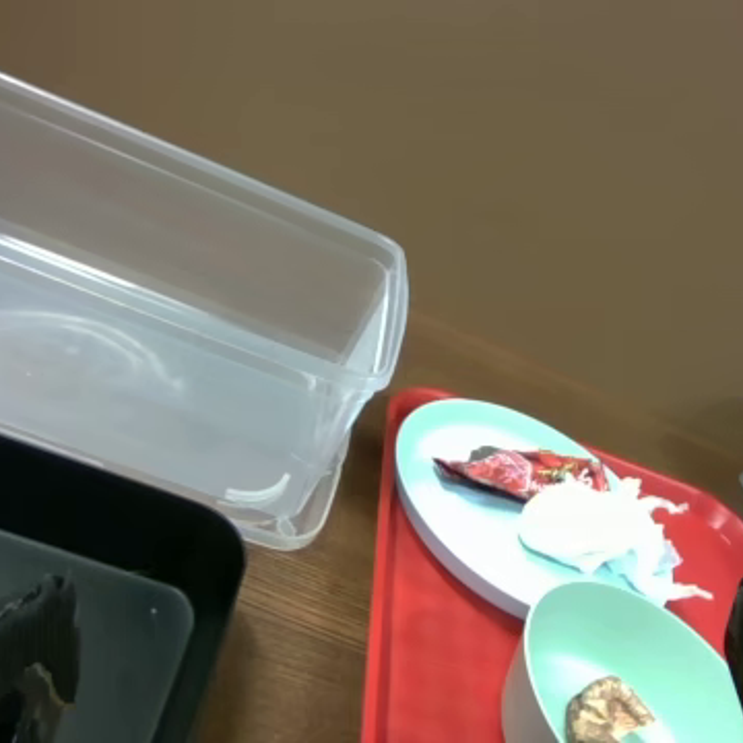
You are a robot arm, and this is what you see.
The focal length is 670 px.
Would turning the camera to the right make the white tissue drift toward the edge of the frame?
No
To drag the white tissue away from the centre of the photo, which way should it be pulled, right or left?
Right
